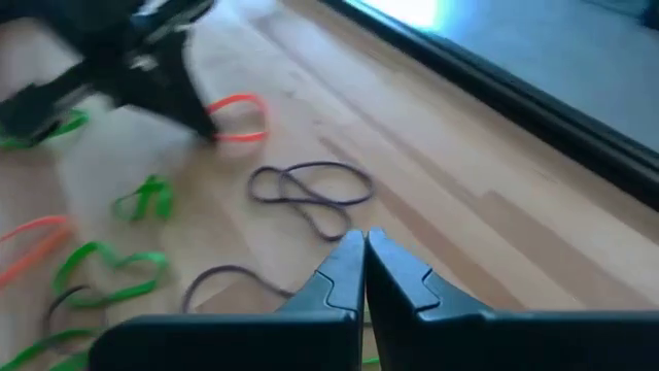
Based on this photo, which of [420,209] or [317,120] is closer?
[420,209]

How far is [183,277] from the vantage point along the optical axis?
7.97 inches

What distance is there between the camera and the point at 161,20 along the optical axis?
0.234m

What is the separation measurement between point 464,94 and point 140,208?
27.9 cm

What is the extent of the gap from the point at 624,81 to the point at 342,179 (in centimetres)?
207.3

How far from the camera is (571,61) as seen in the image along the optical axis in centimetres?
176.7

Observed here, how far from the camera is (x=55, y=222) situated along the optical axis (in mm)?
227

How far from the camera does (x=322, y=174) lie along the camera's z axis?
0.815 ft

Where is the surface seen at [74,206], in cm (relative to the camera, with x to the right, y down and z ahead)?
(-18.7, 1.5, 23.6)

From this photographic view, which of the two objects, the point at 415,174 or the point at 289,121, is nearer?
the point at 415,174

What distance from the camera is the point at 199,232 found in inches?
8.70

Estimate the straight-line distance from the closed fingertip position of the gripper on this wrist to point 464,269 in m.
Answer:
0.119

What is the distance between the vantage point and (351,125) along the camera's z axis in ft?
0.917

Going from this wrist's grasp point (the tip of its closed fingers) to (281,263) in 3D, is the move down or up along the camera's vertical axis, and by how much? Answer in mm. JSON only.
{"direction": "down", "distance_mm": 29}

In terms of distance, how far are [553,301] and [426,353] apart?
17.8 cm

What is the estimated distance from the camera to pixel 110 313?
19.0 cm

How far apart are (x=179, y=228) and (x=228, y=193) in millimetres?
39

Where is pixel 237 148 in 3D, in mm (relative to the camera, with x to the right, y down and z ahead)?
(-79, -29, 266)

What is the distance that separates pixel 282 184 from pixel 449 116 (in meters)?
0.152

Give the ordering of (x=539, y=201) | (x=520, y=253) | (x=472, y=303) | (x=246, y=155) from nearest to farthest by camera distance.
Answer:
(x=472, y=303) → (x=520, y=253) → (x=539, y=201) → (x=246, y=155)

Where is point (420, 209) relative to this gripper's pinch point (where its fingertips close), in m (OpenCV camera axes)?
(0.047, -0.002, 0.119)

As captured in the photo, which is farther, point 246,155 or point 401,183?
point 246,155

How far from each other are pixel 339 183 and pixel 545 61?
6.591 feet

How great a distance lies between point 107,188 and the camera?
0.245 metres

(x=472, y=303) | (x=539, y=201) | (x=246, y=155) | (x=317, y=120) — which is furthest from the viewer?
(x=317, y=120)

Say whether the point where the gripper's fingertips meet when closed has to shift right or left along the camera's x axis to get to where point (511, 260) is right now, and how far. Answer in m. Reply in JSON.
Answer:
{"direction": "right", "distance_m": 0.097}

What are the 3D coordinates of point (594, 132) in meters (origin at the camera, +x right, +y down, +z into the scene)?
(0.189, -0.039, 0.242)
